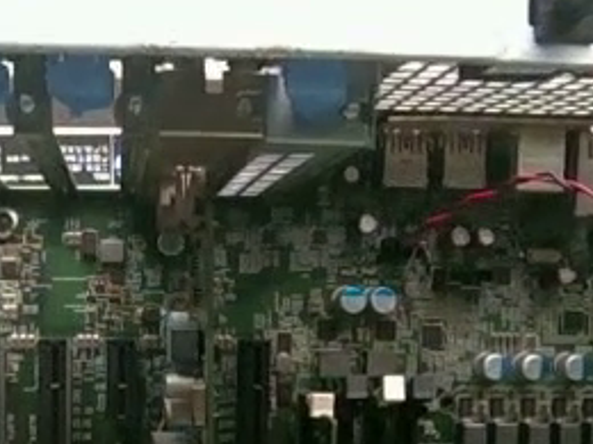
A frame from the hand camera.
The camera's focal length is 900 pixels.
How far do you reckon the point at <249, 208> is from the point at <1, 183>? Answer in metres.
0.076 m

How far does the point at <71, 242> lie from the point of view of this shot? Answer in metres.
0.272 m

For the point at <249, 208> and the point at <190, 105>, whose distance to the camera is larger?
The point at <249, 208>

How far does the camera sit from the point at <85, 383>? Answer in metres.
0.269 m

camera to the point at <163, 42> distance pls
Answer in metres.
0.131 m

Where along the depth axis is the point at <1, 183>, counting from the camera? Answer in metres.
0.255 m

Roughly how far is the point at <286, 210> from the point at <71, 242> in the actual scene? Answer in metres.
0.067 m

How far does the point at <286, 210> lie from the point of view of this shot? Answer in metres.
0.285 m

